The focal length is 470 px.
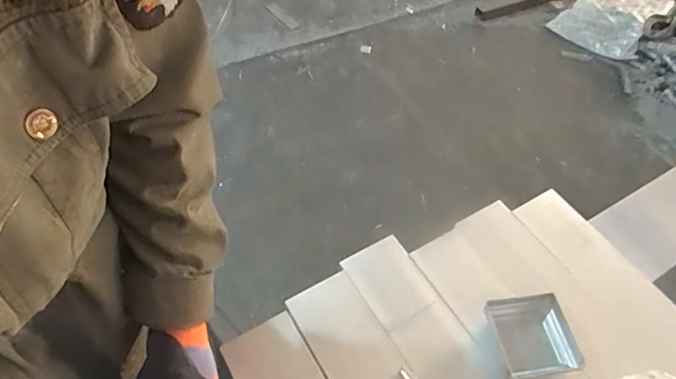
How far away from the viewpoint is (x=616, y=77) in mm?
2048

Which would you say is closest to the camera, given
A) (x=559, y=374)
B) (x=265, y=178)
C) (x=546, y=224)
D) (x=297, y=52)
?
(x=559, y=374)

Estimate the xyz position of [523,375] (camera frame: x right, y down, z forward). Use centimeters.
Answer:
(23.9, 24.1, 60.3)

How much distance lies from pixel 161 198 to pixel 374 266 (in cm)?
35.2

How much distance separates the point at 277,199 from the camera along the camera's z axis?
5.298ft

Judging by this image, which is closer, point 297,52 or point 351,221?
point 351,221

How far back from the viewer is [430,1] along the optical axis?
2.179 m

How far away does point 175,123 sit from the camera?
0.430m

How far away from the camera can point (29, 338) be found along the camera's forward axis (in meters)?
0.388

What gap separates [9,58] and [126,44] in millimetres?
57

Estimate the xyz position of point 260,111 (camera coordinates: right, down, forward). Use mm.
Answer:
(-298, -299, 1808)

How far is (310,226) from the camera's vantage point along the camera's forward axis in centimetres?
156.3

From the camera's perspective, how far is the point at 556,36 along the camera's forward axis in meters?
2.176

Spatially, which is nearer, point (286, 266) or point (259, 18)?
point (286, 266)

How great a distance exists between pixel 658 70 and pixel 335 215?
1610mm

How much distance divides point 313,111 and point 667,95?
1.517 m

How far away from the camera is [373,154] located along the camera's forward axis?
5.640 ft

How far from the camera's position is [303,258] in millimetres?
1491

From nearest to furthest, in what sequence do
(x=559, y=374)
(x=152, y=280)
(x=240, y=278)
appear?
(x=152, y=280) → (x=559, y=374) → (x=240, y=278)

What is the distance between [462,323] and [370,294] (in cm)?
13.5

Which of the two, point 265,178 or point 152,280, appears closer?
point 152,280

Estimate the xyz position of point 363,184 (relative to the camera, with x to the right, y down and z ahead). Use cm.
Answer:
(8.8, -1.7, 163.1)

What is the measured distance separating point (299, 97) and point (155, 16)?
5.011 feet
